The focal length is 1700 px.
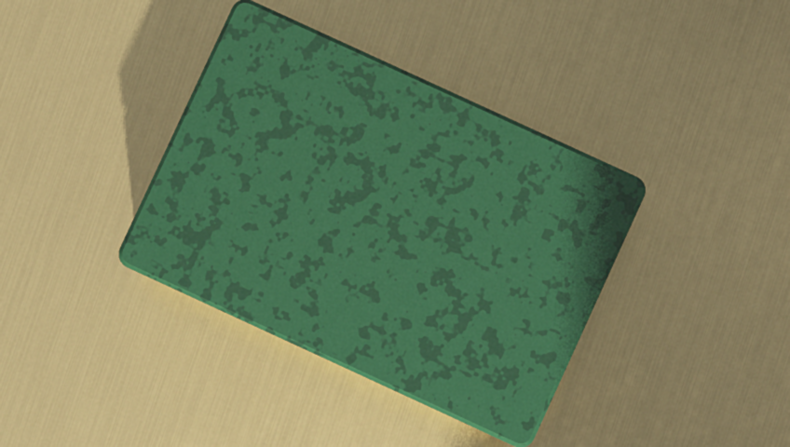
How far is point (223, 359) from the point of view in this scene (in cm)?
41.0

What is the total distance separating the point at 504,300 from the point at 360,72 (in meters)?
0.06

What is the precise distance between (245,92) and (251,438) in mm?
85

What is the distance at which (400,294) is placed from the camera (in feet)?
1.25

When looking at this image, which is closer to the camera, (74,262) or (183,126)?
(183,126)

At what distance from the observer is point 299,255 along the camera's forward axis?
0.38 metres

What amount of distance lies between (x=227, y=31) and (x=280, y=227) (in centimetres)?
4.6

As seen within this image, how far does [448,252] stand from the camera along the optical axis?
381mm

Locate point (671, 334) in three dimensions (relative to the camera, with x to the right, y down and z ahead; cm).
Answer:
(6.7, 2.7, 41.0)

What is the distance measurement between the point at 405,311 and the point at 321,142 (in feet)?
0.14

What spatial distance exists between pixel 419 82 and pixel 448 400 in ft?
0.23

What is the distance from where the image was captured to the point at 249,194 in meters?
0.38

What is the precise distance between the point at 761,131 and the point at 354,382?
0.12 m

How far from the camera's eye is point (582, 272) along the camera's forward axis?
381 millimetres

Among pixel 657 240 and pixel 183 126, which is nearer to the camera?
pixel 183 126

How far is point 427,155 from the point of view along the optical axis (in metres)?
0.38

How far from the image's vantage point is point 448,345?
0.38 meters

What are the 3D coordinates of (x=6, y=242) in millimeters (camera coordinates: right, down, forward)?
(-94, 5, 411)

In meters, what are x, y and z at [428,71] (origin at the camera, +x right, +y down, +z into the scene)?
(0.008, -0.037, 0.413)

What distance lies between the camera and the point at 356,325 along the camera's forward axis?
381 millimetres
